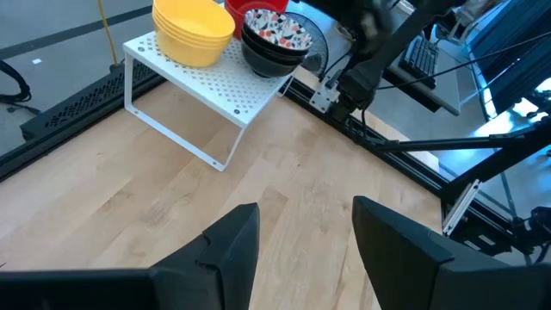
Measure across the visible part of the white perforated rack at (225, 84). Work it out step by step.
Actual size ≈ 21.6 cm
Edges: (131, 40), (250, 122)
Size in the image = √((250 − 131)² + (122 − 40)²) = 145 px
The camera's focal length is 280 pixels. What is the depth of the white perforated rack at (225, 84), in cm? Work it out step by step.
Depth = focal length × actual size / size in the image = 280 × 21.6 / 145 = 41.7 cm
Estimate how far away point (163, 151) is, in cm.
48.4
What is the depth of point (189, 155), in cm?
50.2
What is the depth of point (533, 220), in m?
0.73
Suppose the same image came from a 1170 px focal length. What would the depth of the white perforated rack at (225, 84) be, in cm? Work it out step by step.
Depth = focal length × actual size / size in the image = 1170 × 21.6 / 145 = 174.3 cm
